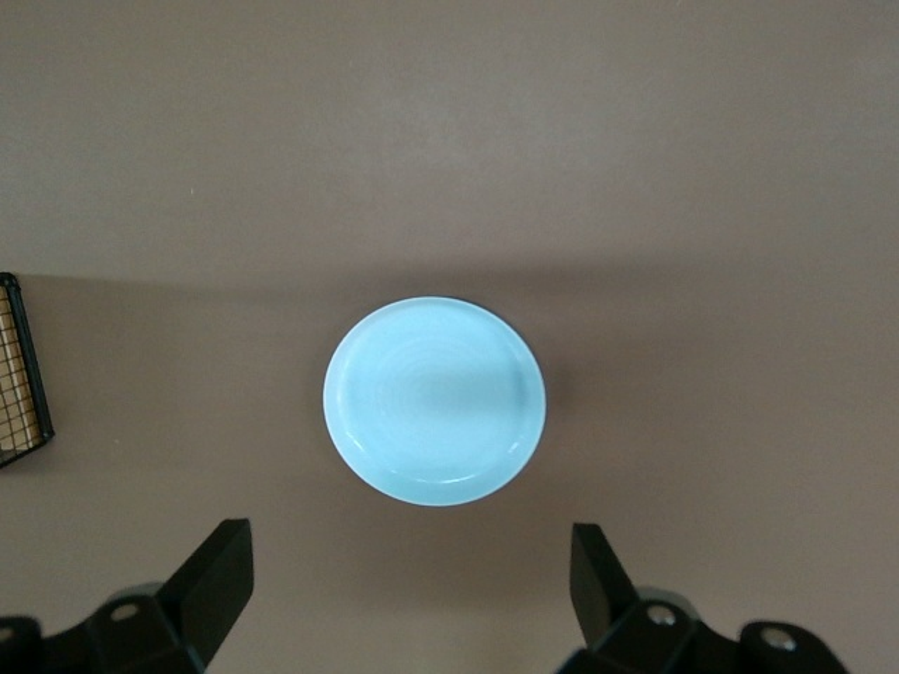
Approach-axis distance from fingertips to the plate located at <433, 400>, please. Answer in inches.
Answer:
11.9 in
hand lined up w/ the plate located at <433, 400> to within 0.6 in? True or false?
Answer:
false
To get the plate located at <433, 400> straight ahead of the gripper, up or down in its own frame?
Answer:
down
